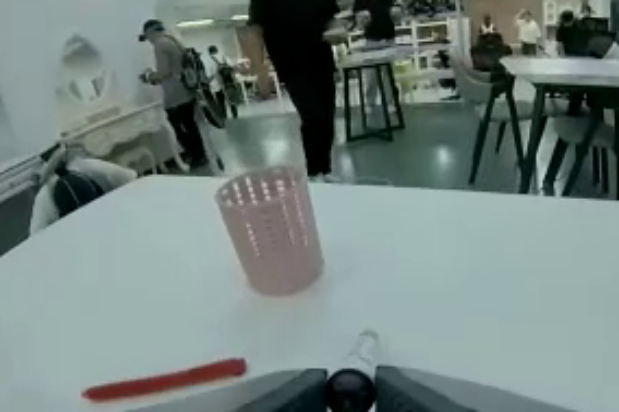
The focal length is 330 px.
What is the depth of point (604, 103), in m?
1.20
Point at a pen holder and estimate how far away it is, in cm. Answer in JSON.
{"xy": [264, 206], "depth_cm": 27.4}
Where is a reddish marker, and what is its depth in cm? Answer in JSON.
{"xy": [232, 369], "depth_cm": 22.7}
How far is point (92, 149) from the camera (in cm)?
229.4
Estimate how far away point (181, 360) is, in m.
0.25
